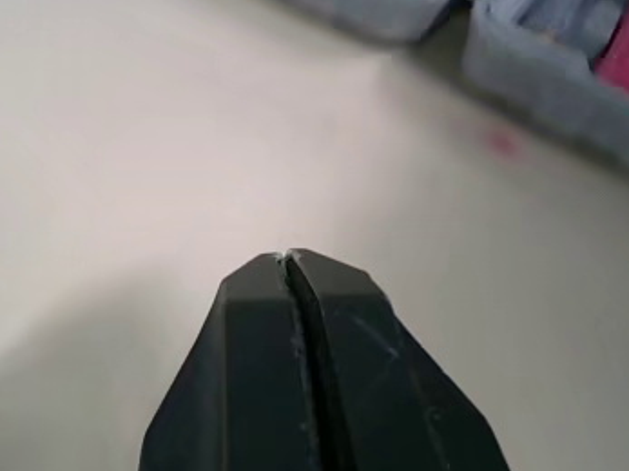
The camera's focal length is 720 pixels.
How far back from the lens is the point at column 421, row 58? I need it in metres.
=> The depth is 0.216m.
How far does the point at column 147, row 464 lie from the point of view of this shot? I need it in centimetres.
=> It's roughly 6.5cm from the lens.
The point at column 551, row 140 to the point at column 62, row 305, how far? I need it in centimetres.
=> That's roughly 13.7cm.
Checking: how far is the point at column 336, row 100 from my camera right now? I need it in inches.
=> Depth: 7.7in.
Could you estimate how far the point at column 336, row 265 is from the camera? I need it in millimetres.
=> The depth is 88mm.
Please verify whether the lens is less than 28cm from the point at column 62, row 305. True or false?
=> True
